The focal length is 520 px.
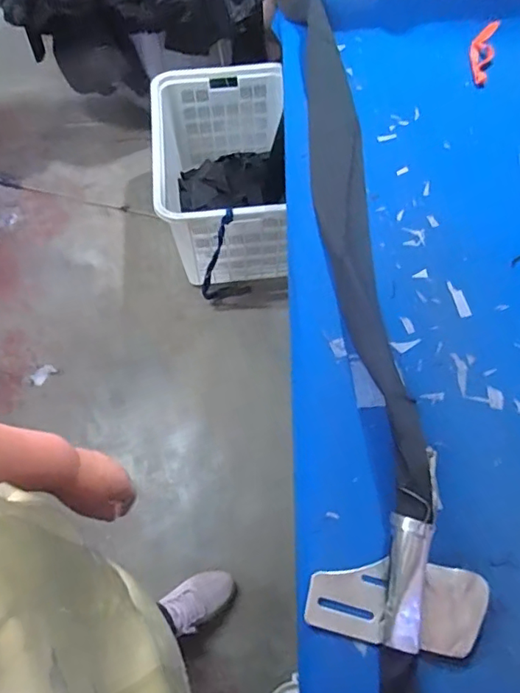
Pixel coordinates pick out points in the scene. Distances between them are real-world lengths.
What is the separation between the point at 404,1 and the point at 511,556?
1.09m

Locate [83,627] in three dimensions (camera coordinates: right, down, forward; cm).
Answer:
(-8.8, 14.1, 25.8)

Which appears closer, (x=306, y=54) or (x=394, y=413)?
(x=394, y=413)

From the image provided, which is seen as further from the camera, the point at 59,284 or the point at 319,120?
the point at 59,284

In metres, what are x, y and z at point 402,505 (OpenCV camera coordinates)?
(0.143, 0.159, 0.518)

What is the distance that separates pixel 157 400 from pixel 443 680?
3.836ft

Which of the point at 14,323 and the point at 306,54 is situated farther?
the point at 14,323

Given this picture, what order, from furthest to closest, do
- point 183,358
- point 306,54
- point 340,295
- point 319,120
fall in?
point 183,358 > point 306,54 > point 319,120 > point 340,295

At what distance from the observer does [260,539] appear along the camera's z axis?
1.25 m

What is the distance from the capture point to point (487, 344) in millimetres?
664

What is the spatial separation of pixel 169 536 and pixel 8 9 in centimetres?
187.6

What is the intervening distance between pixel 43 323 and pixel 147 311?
33.7 cm

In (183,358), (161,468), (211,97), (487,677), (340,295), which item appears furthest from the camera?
(211,97)

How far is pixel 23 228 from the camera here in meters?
1.83

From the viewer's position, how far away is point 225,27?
5.935ft

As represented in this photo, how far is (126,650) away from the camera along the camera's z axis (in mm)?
286

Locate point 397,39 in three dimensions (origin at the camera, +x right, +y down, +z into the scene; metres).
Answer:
(0.275, -0.615, 1.033)

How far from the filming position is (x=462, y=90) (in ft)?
3.08

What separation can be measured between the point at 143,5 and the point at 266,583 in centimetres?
175.9

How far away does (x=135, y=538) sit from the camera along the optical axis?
1.28 m

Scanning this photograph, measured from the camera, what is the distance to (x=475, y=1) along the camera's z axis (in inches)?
42.11

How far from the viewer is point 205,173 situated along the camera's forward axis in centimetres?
190.8

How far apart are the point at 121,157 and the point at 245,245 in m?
0.86
